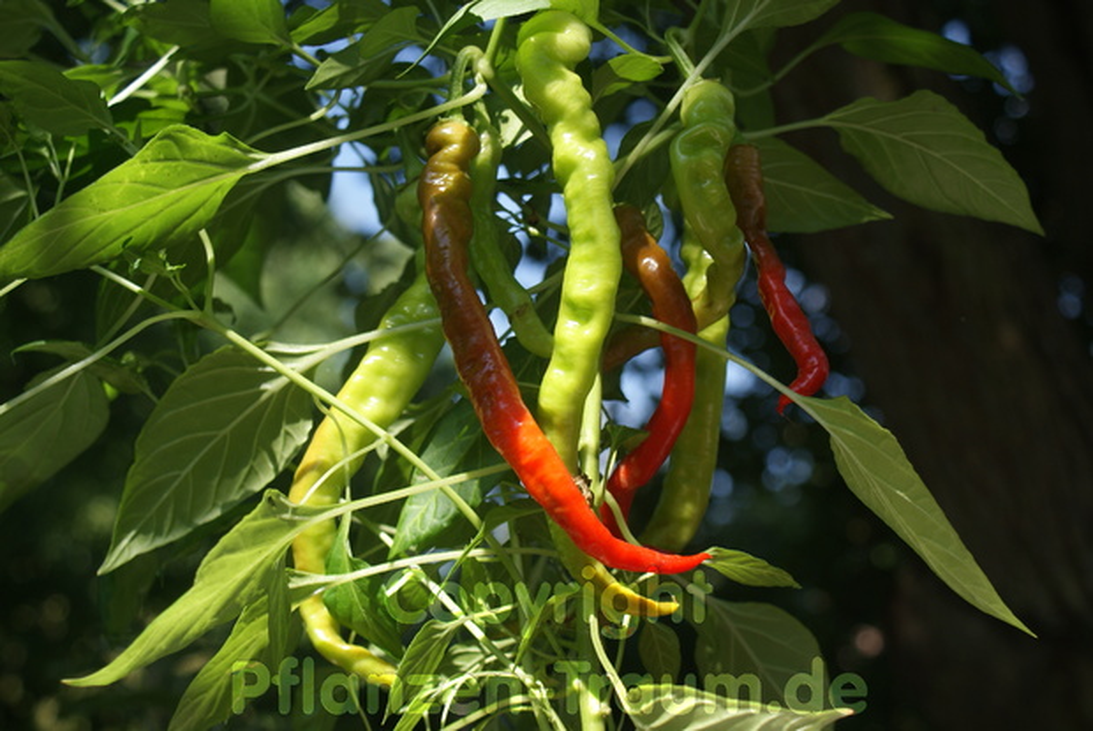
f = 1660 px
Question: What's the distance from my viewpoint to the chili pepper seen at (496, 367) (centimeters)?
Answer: 55.9 cm

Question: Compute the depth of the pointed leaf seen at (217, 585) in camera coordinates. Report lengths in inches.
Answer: 21.4 in

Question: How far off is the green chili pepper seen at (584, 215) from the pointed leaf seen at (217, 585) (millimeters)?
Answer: 172 mm

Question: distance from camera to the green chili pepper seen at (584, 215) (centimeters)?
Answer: 55.7 cm

